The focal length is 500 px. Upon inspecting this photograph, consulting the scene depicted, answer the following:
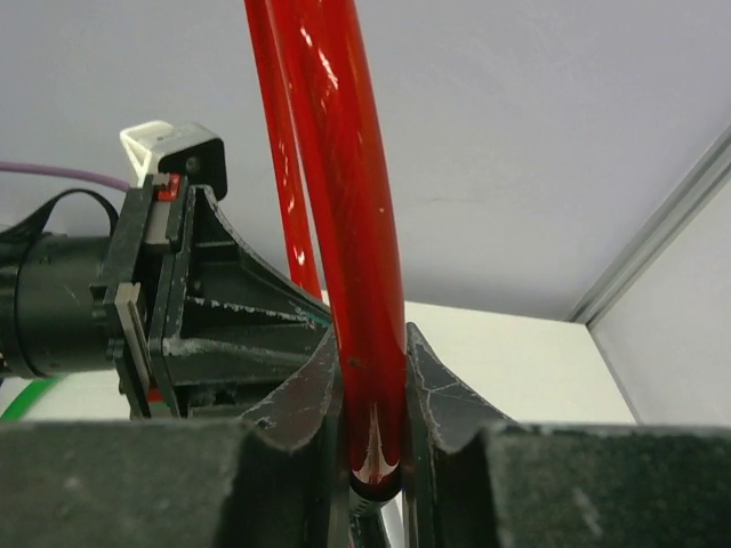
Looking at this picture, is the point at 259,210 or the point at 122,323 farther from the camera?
the point at 259,210

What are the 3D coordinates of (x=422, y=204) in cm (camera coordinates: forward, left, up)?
(59.5, -6.9, 8.3)

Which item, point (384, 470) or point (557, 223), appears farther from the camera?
point (557, 223)

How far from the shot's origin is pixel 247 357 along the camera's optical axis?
0.571 ft

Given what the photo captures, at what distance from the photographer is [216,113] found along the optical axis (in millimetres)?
491

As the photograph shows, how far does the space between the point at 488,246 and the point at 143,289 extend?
1.751 feet

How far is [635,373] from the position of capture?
66.9 cm

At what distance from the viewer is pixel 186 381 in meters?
0.173

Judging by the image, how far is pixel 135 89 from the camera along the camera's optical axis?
1.534 ft

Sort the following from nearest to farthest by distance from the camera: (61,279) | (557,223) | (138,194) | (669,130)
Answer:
1. (61,279)
2. (138,194)
3. (669,130)
4. (557,223)

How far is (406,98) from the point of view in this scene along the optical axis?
1.633ft

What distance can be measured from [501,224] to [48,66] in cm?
50.6

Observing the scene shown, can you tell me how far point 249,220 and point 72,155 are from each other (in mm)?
188

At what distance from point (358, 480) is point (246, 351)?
7.8cm

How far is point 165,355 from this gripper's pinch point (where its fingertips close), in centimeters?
7.2

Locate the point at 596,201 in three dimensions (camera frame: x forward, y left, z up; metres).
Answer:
(0.614, -0.293, 0.092)

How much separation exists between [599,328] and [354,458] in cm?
73.0

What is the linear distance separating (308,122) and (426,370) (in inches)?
2.11

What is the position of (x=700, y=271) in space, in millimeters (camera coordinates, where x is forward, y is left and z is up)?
(593, -416, 4)

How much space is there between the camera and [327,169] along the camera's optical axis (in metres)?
0.083

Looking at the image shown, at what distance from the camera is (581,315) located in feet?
2.477

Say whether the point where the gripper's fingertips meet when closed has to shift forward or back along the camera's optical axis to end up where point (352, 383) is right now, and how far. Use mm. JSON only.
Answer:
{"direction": "back", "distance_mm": 49}

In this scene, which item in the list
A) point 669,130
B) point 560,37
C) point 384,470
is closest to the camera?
point 384,470

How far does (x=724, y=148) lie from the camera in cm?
55.8

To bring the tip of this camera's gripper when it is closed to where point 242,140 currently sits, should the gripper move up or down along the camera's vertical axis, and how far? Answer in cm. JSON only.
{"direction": "up", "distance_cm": 15.5}

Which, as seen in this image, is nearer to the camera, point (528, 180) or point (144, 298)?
point (144, 298)

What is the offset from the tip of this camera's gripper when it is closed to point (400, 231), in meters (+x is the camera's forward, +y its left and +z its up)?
(0.471, -0.041, 0.071)
